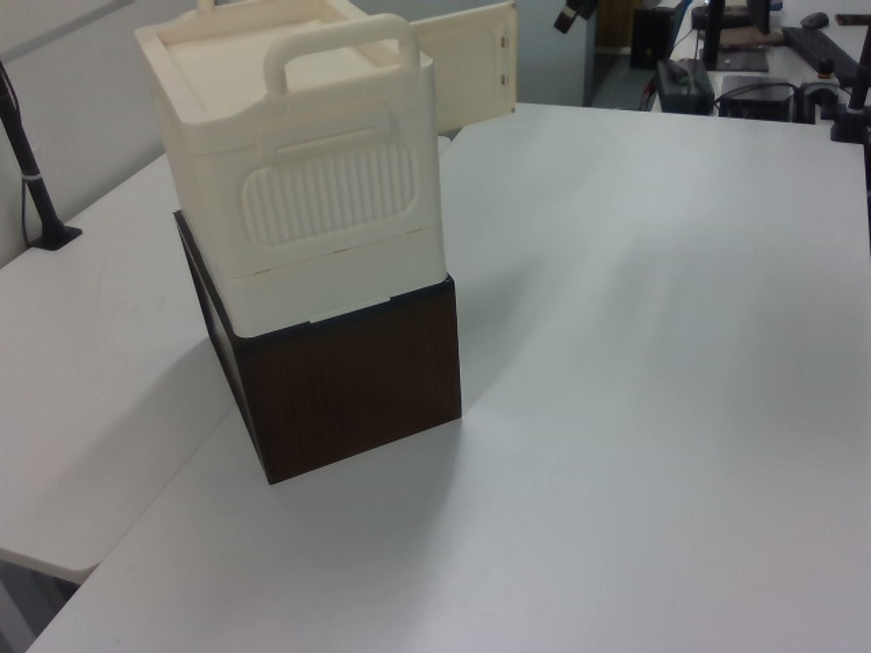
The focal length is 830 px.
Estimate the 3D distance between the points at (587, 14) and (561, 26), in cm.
9.9
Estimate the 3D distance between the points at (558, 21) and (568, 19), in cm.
1.4
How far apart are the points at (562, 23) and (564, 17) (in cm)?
1.0
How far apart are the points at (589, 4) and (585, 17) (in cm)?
1.8
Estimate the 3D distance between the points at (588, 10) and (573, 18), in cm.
9.4
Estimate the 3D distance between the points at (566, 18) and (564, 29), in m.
0.015
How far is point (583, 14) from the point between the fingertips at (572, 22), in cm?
4.3
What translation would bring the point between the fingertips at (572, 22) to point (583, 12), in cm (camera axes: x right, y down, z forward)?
2.1, -2.5, 2.9
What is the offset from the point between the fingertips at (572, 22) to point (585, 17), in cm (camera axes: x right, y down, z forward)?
2.5, -1.9, 3.0
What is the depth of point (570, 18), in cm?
113.5
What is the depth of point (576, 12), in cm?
113.5
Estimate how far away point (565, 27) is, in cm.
114.5
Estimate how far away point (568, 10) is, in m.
1.132
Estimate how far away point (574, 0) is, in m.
1.106
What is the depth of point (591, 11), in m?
1.217
